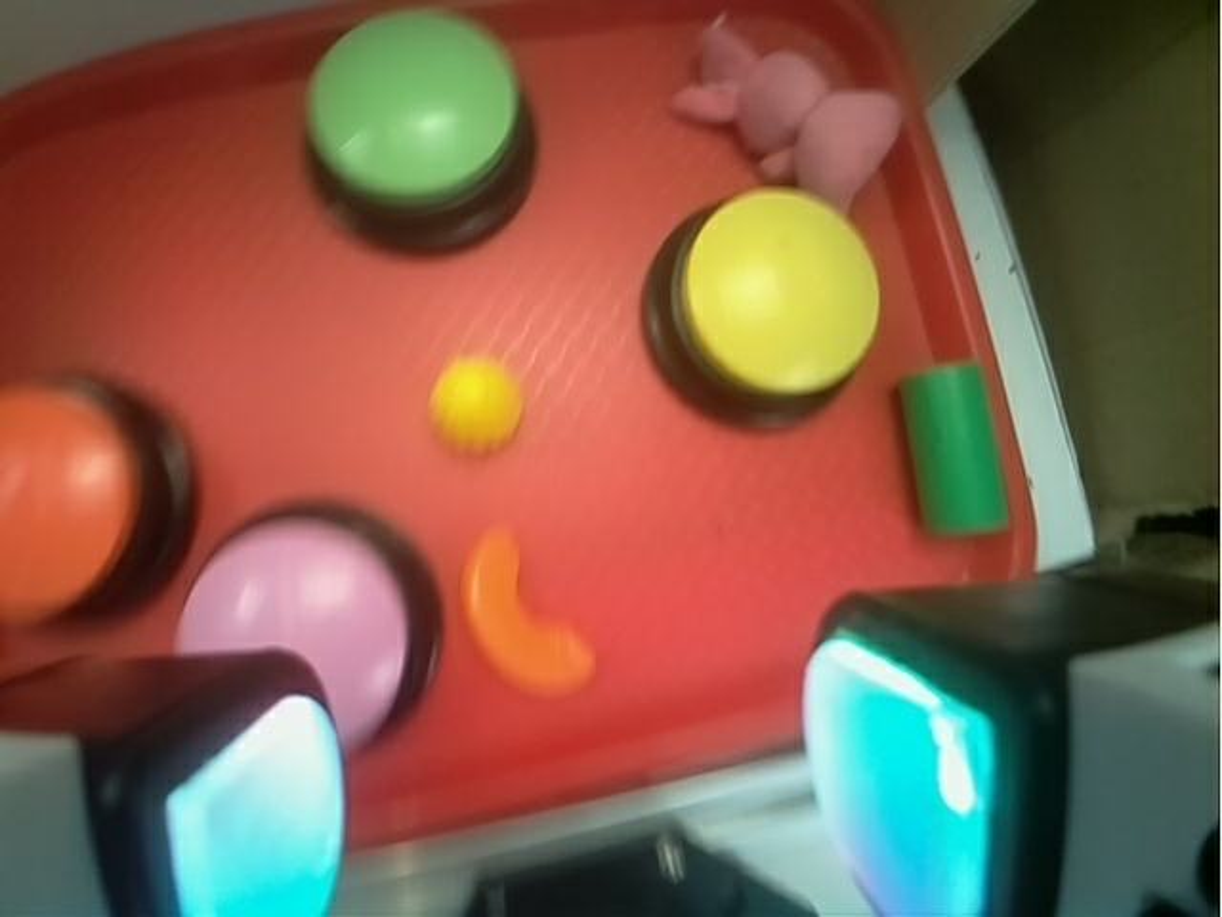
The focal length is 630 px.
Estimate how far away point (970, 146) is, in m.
0.272
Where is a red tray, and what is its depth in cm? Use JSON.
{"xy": [176, 262], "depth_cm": 22.4}
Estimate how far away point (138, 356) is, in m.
0.220
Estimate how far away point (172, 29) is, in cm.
22.0
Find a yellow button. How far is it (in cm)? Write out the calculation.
Position in the image: (778, 277)
Endpoints: (684, 292), (877, 292)
Span in the image = 877 - 684 = 193 px
True span ≈ 6.8 cm
Distance from the camera = focal length · true span / span in the image = 630 · 6.8 / 193 = 22.2 cm
